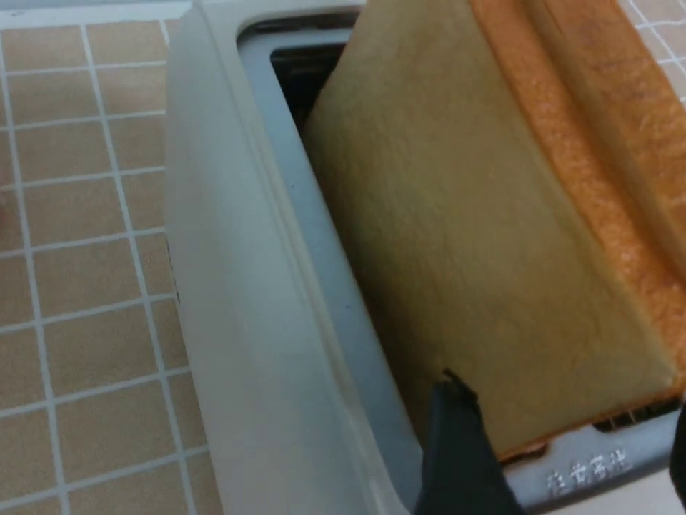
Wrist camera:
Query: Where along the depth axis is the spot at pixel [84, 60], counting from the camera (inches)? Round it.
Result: 15
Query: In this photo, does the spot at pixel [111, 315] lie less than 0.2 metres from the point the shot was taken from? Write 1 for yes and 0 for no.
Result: 0
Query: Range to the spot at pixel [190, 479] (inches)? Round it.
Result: 11
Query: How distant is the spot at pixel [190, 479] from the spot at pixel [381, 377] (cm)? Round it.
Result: 17
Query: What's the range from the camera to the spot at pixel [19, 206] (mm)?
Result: 316
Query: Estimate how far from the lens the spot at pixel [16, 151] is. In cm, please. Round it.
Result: 33
